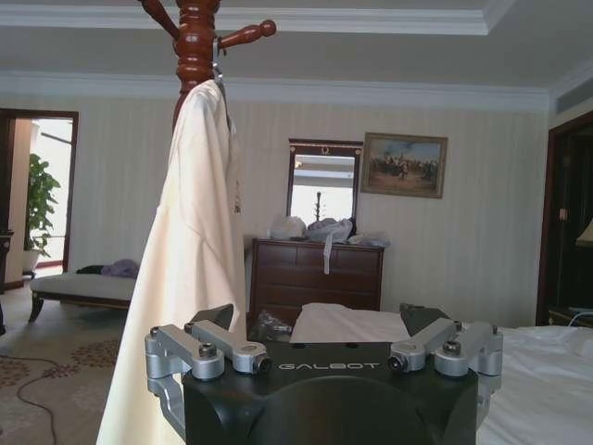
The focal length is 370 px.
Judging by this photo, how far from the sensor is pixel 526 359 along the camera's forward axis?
123.7 centimetres

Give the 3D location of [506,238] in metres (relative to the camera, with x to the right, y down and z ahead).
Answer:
(2.038, 0.112, 3.542)

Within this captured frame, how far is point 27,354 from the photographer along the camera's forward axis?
2.483 meters

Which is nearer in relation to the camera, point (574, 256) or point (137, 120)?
point (574, 256)

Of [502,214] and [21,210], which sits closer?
[502,214]

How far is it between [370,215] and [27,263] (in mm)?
4379

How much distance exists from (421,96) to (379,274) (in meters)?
1.851

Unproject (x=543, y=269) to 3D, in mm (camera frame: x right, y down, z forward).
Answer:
(2330, 399, 3429)

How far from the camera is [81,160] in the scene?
3.941 meters

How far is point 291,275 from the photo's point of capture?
3.258 m

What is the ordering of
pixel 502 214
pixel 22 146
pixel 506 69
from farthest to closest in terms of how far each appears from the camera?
pixel 22 146 > pixel 502 214 > pixel 506 69

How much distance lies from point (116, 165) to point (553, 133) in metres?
4.403

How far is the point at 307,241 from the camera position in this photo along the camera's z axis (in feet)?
10.821

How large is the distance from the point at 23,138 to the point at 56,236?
3.945 feet

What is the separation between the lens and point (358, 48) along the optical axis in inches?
117.06

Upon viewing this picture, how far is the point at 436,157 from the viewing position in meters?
3.608

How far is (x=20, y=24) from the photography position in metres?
2.918
